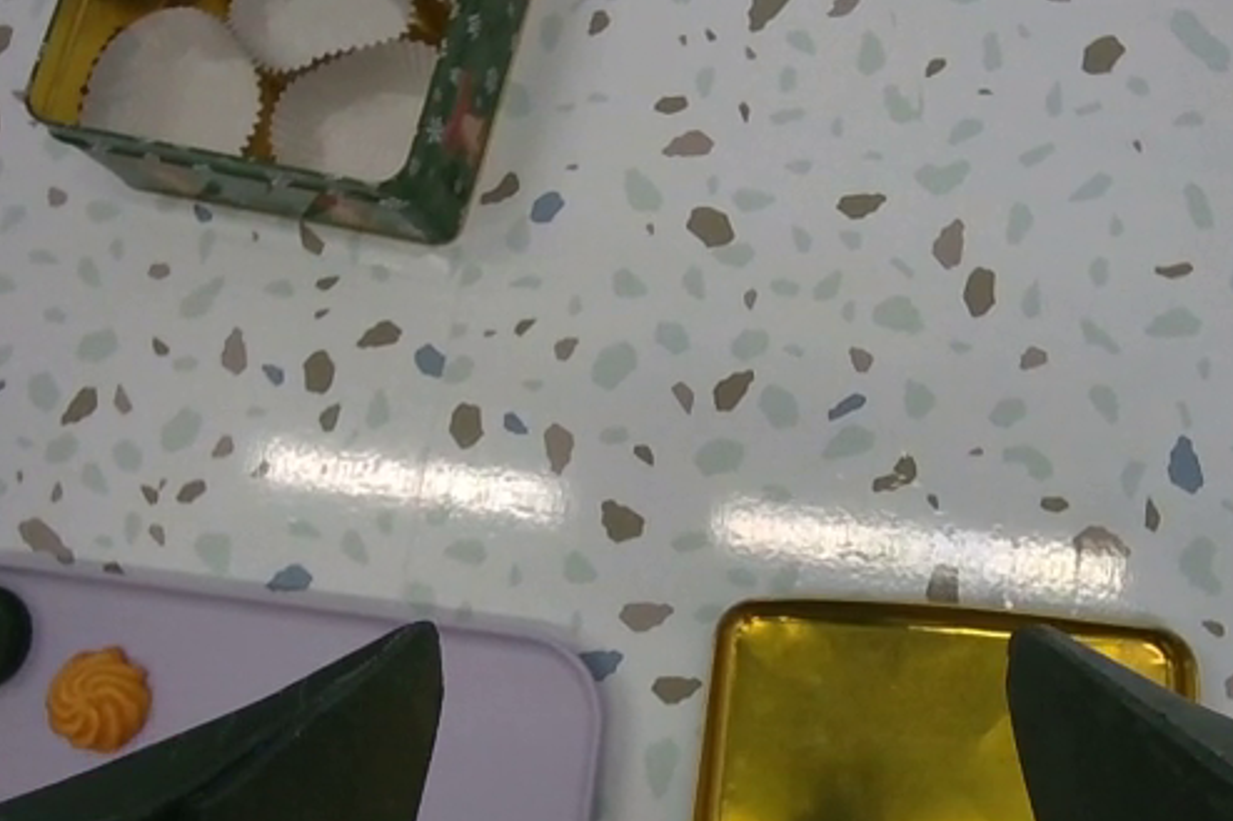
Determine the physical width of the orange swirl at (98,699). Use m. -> 0.039 m
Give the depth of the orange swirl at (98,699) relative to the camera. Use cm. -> 39.0 cm
